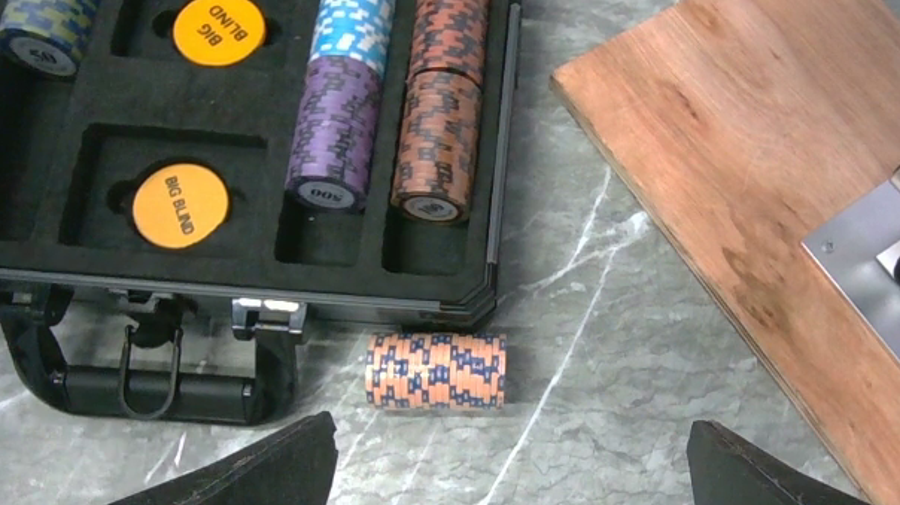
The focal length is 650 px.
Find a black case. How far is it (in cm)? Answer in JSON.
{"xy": [27, 242], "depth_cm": 30.5}
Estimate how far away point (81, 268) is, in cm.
30.2
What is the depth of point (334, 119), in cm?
31.3
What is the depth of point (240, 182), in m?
0.334
